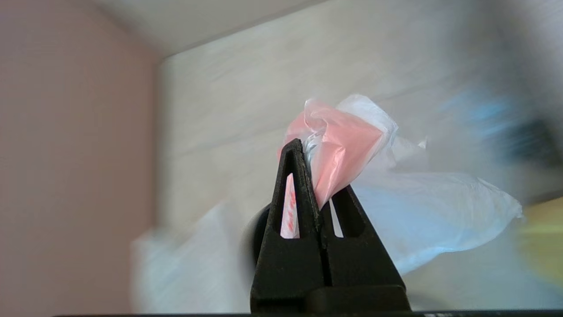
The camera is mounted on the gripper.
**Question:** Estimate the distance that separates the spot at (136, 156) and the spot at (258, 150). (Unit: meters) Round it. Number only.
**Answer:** 0.46

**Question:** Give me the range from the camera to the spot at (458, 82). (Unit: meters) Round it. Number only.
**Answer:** 0.82

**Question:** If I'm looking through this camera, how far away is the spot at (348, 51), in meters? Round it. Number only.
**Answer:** 0.99

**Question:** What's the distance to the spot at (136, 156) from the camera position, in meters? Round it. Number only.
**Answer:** 1.06

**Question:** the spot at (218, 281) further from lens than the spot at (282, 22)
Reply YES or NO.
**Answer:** NO

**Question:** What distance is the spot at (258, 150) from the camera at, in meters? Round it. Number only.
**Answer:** 1.02

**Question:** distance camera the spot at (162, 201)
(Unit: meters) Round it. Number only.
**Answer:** 1.11

